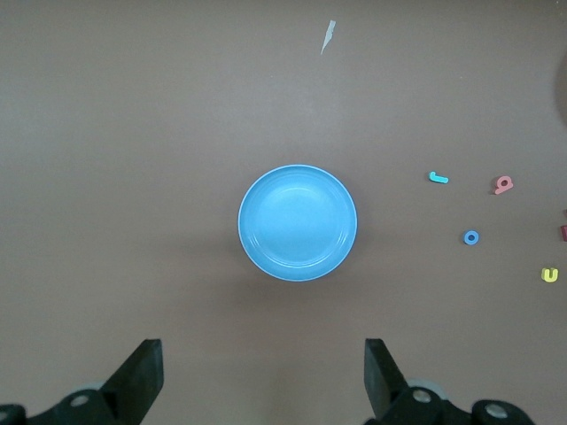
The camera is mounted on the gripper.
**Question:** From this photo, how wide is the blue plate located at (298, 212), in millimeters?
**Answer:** 196 mm

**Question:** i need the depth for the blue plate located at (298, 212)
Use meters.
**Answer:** 0.586 m

